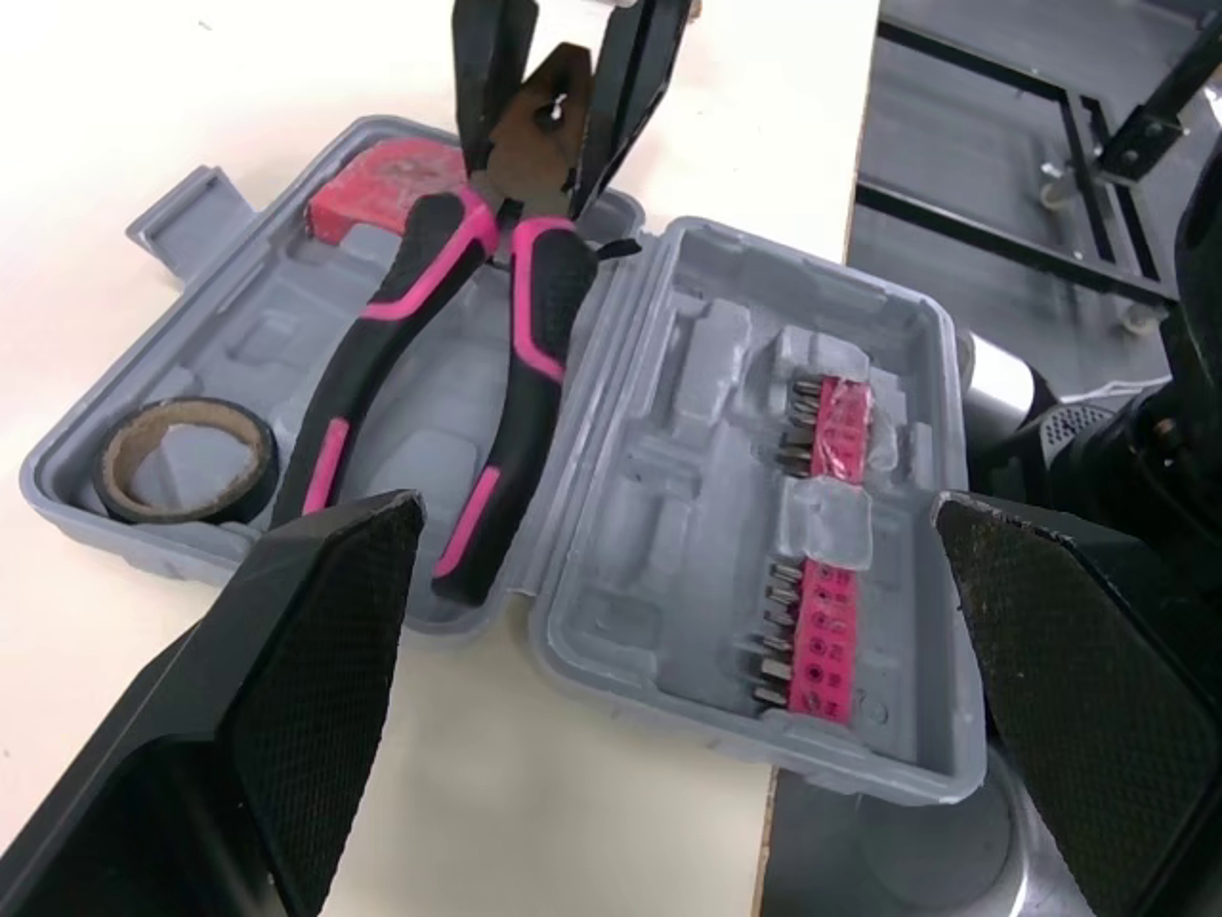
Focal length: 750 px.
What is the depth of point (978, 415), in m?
0.39
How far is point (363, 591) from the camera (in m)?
0.08
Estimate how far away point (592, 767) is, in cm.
18.2
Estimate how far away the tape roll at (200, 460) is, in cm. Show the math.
Physical size ≈ 4.4 cm
Endpoints: (98, 460), (275, 460)
Size in the image = 275 − 98 = 177 px
Distance from the camera = focal length × physical size / size in the image = 750 × 4.4 / 177 = 18.6 cm
